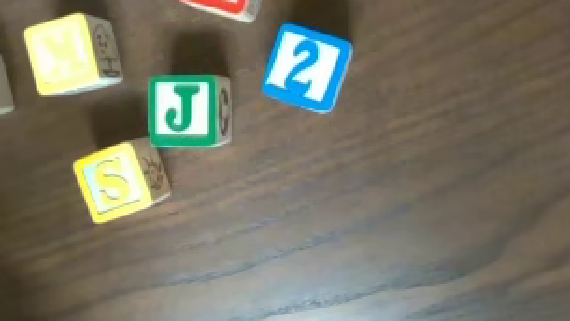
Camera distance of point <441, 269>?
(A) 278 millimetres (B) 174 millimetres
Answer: (A)
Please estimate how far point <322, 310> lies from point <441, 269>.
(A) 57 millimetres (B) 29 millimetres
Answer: (A)
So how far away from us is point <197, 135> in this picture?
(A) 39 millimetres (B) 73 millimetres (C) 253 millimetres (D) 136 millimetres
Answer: (C)
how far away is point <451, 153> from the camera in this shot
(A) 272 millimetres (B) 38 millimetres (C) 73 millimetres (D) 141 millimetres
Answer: (A)
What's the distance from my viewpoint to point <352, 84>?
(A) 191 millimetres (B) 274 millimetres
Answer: (B)
